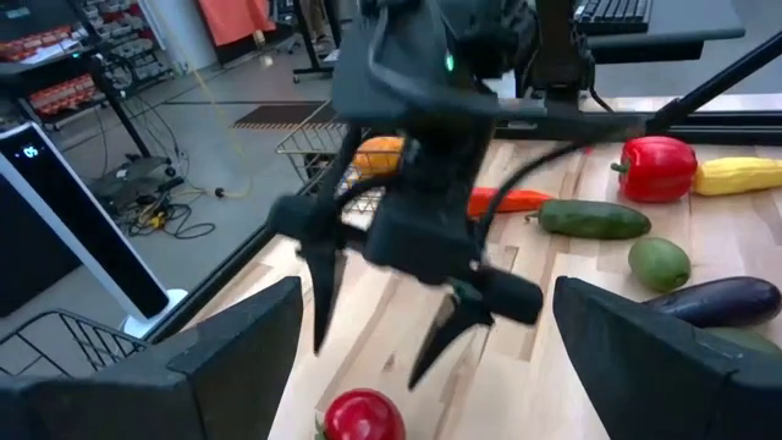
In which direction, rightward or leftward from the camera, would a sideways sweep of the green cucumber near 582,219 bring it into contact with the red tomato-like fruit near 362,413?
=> Leftward.
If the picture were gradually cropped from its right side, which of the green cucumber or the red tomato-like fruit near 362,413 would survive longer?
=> The red tomato-like fruit.
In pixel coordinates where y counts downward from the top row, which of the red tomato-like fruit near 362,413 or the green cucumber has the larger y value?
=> The red tomato-like fruit.
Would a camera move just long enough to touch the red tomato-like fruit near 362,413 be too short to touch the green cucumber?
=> Yes.
